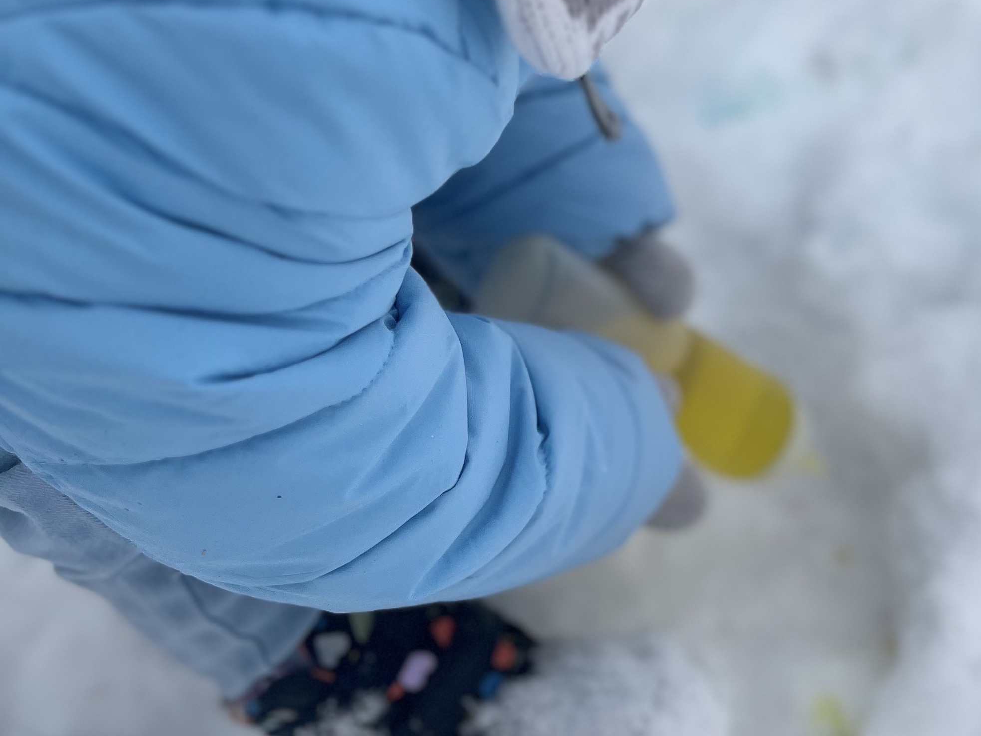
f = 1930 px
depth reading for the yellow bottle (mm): 748
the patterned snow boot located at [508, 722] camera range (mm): 685
